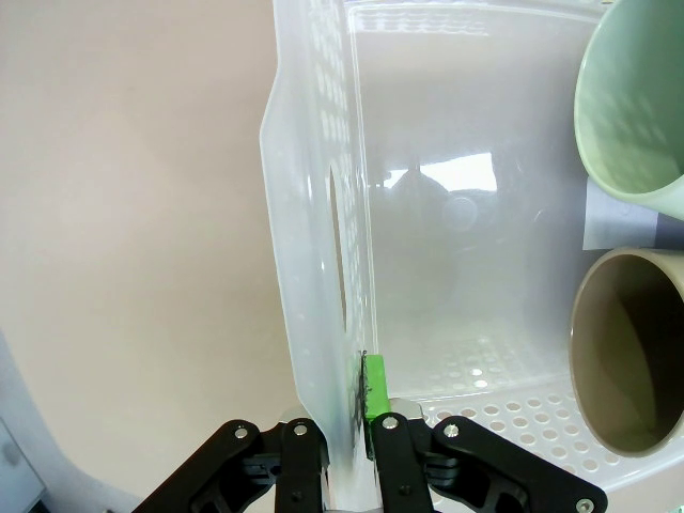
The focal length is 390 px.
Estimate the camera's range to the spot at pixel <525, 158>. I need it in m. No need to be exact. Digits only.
0.19
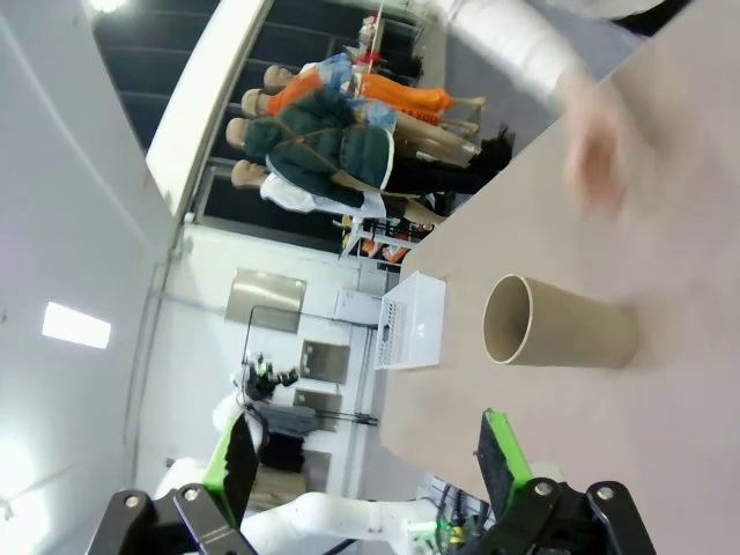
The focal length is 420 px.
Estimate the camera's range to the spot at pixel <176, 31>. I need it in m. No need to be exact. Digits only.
3.82
